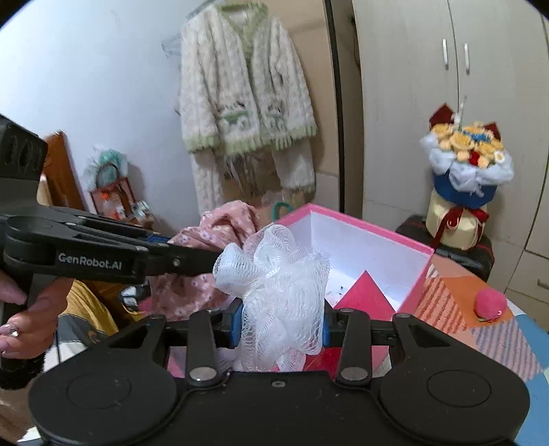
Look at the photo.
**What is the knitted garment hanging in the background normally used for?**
Wearing for warmth

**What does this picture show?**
It shows a black gripper at a white mesh pouf beside an open pink box, with a hand holding a second black device at the left, in a room with pale cabinets and a hanging cardigan.

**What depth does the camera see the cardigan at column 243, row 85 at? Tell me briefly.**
It's about 80.7 cm away.

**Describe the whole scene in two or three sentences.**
A black gripper with blue-edged fingers is in front of a white mesh pouf and an open pink box on a table with a colourful striped cover. On the left, a person's hand holds another black device near a crumpled pink item. Behind them are a hanging light-coloured cardigan, pale cabinets and a bouquet-like decoration.

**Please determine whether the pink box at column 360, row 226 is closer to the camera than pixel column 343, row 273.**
Yes.

